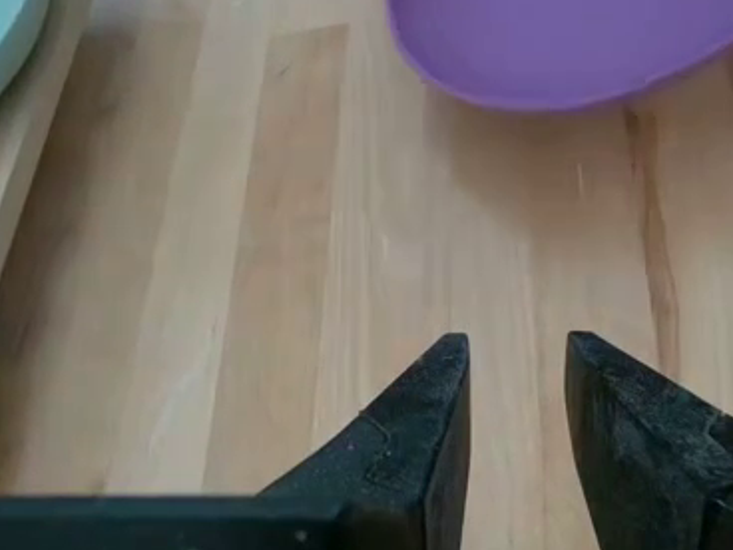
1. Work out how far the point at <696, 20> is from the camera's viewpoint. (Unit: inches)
Roughly 8.8 in
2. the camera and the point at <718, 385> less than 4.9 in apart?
No
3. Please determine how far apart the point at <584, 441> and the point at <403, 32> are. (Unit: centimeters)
Roughly 23.5 cm
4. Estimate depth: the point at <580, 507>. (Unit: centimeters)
Roughly 21.9 cm
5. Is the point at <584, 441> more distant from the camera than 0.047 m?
Yes
